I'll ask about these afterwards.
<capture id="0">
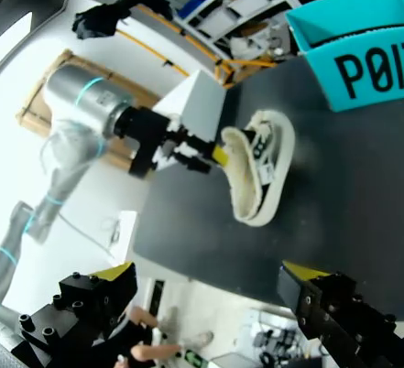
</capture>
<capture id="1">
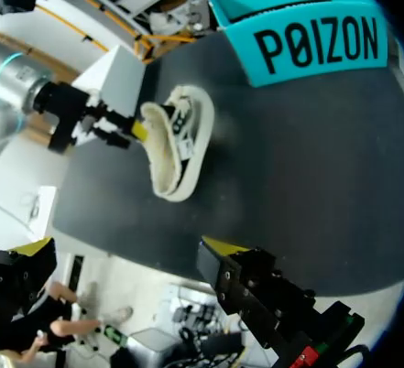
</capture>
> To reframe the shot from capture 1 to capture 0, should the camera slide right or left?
left
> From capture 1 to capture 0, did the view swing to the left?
yes
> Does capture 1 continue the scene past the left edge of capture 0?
no
